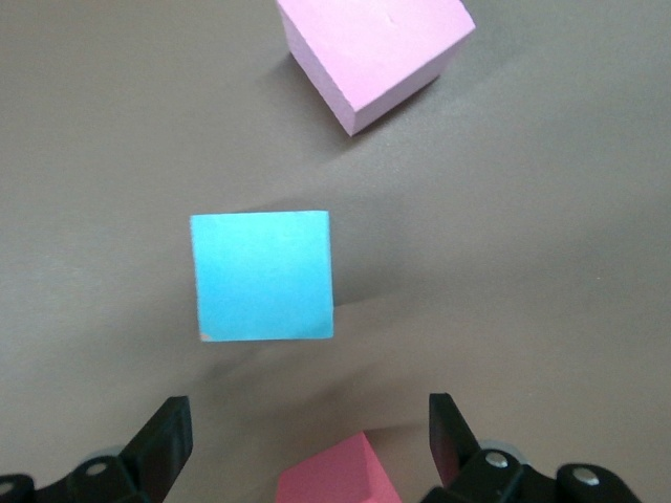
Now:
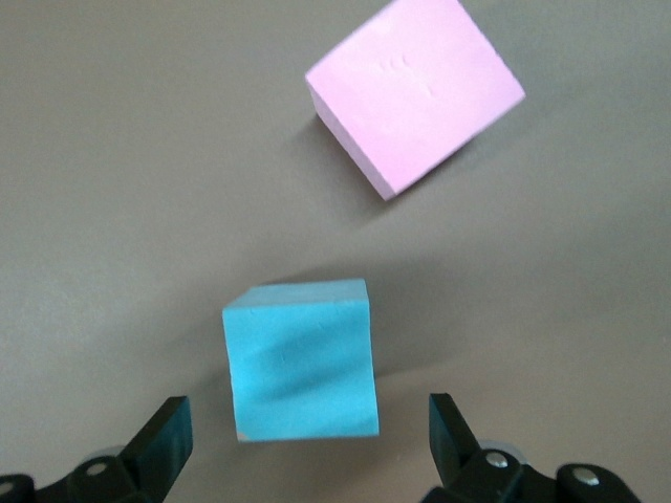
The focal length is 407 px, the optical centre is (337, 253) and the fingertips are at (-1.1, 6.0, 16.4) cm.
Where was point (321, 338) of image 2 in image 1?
[282, 244]
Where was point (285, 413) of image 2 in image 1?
[247, 317]
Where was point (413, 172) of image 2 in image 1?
[373, 92]
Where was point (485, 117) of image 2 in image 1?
[440, 45]
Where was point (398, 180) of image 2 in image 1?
[359, 99]
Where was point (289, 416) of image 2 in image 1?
[250, 320]
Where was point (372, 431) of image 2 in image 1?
[326, 335]
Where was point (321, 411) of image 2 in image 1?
[280, 315]
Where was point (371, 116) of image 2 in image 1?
[335, 39]
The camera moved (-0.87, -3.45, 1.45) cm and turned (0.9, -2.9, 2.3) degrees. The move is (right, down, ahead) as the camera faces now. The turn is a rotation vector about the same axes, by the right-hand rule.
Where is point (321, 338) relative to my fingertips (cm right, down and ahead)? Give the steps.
Same point in image 1: (282, 244)
Lens distortion: small
Corrected for the turn = (282, 244) rotated by (-0.9, 2.9, -2.3) degrees = (303, 252)
Parallax in y = 252 − 338 = -86 px
Pixels from centre = 252 − 253 = -1 px
Depth = (focal length × move down − pixels from centre × move ahead) / parallax = (407 × (-3.45) − (-1) × 1.45) / (-86) = (-1404.15 − (-1.45)) / (-86) = -1402.7 / (-86) = 16.3 cm
Right of the camera = (x − centre x) × depth / focal length = (321 − 337) × 16.3 / 407 = -0.6 cm
Down from the camera = (y − centre y) × depth / focal length = (338 − 253) × 16.3 / 407 = 3.4 cm
From the fingertips = (right, down, depth) − fingertips = (-0.6, 3.4, 16.3) − (-1.1, 6.0, 16.4) = (0.5, -2.6, -0.1) cm
Between the fingers? no
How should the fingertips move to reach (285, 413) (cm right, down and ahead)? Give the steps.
Same point in image 1: (247, 317)
Lens distortion: small
Corrected for the turn = (247, 317) rotated by (-0.9, 2.9, -2.3) degrees = (271, 326)
Parallax in y = 326 − 413 = -87 px
Pixels from centre = 326 − 253 = 73 px
Depth = (focal length × move down − pixels from centre × move ahead) / parallax = (407 × (-3.45) − 73 × 1.45) / (-87) = (-1404.15 − 105.85) / (-87) = -1510 / (-87) = 17.4 cm
Right of the camera = (x − centre x) × depth / focal length = (285 − 337) × 17.4 / 407 = -2.2 cm
Down from the camera = (y − centre y) × depth / focal length = (413 − 253) × 17.4 / 407 = 6.8 cm
From the fingertips = (right, down, depth) − fingertips = (-2.2, 6.8, 17.4) − (-1.1, 6.0, 16.4) = (-1.1, 0.8, 1.0) cm
Between the fingers? maybe
